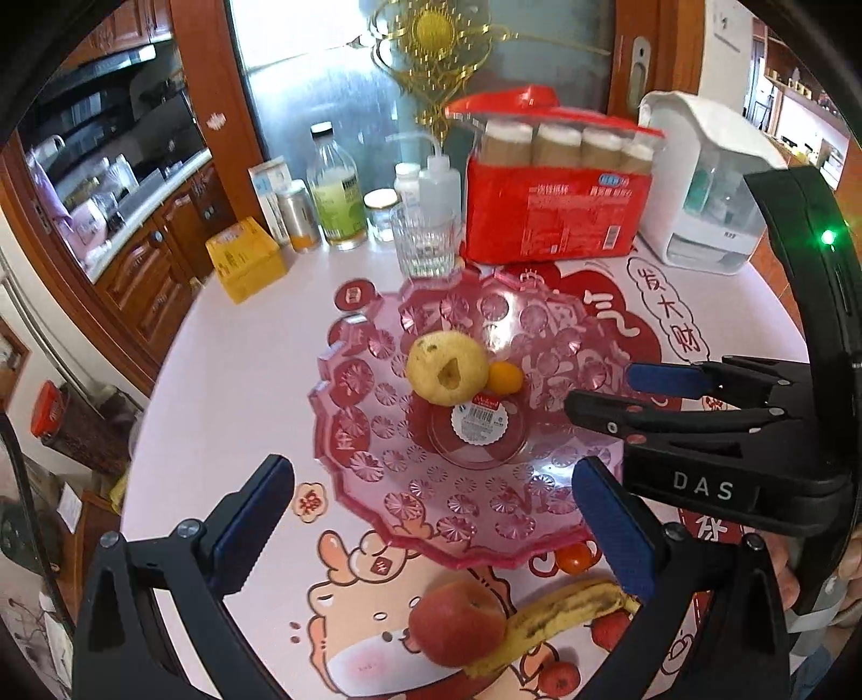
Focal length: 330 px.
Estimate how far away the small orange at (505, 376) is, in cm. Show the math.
Actual span ≈ 3.2 cm
Endpoints: (502, 395), (508, 362)
Span in the image = √((508 - 502)² + (395 - 362)²) = 34 px
Depth = focal length × actual span / span in the image = 330 × 3.2 / 34 = 31.1 cm
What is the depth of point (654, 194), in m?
0.390
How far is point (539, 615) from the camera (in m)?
0.182
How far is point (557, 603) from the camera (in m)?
0.186
